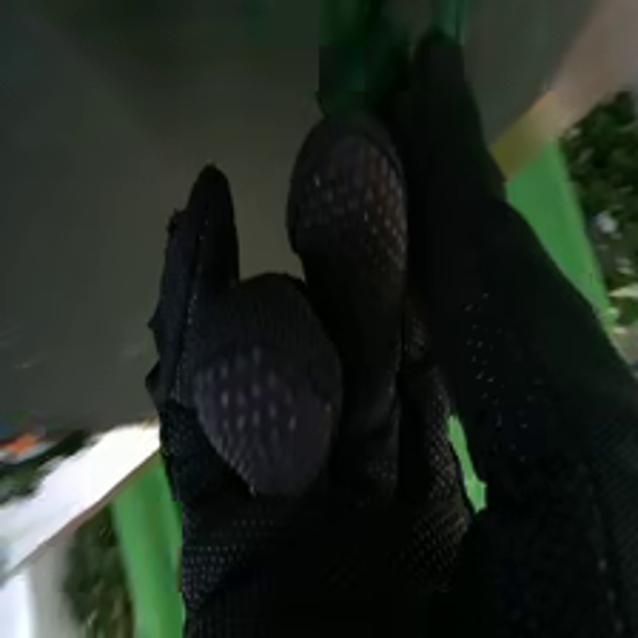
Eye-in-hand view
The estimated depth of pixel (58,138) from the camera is 9.6 cm.
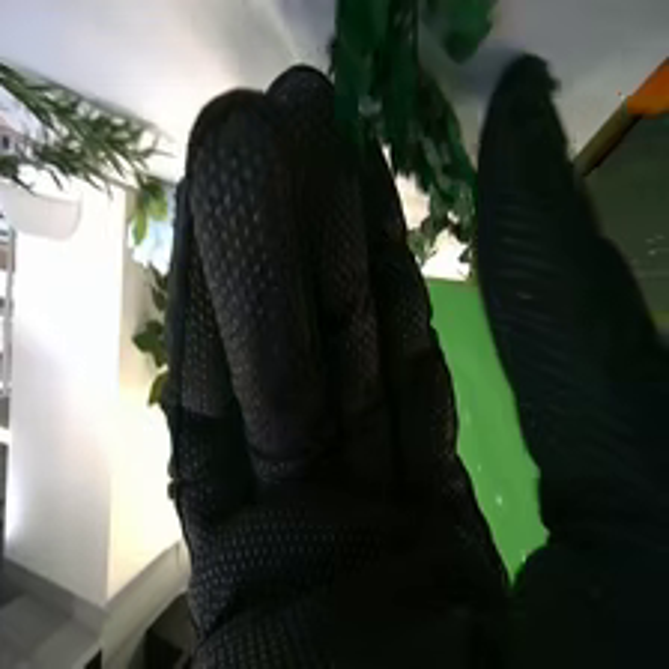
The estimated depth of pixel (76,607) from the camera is 281.4 cm.
